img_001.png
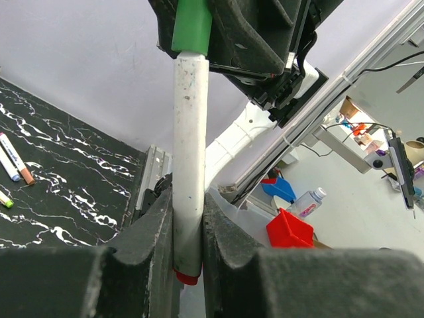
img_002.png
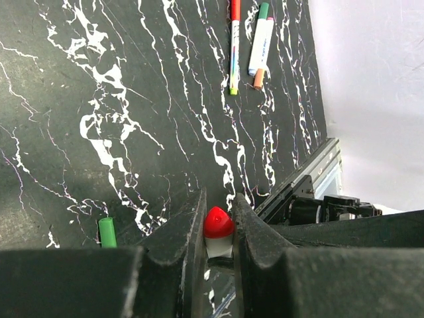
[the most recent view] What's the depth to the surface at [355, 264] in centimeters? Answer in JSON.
{"value_cm": 3.2}
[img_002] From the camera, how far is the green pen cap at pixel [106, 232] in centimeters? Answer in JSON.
{"value_cm": 25.6}
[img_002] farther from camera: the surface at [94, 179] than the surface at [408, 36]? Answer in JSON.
{"value": false}
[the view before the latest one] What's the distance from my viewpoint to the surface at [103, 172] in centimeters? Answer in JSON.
{"value_cm": 61.3}
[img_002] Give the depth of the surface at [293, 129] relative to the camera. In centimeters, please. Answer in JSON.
{"value_cm": 54.1}
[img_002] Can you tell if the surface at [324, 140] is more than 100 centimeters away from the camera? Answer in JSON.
{"value": false}
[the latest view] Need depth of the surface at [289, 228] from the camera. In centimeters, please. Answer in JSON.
{"value_cm": 15.2}
